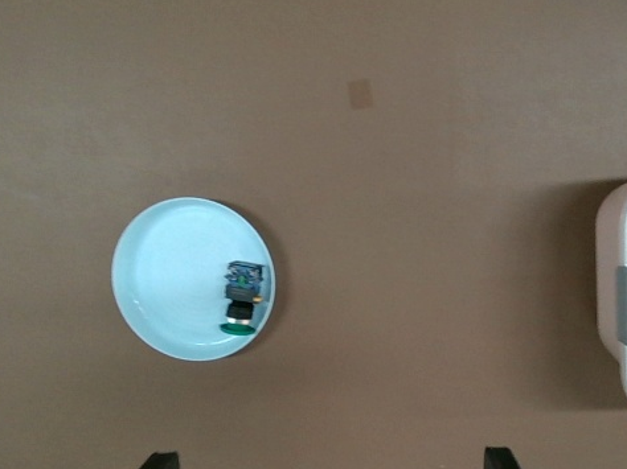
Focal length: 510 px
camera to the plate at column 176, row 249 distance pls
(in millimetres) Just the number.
577
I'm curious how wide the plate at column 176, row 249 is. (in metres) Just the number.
0.184
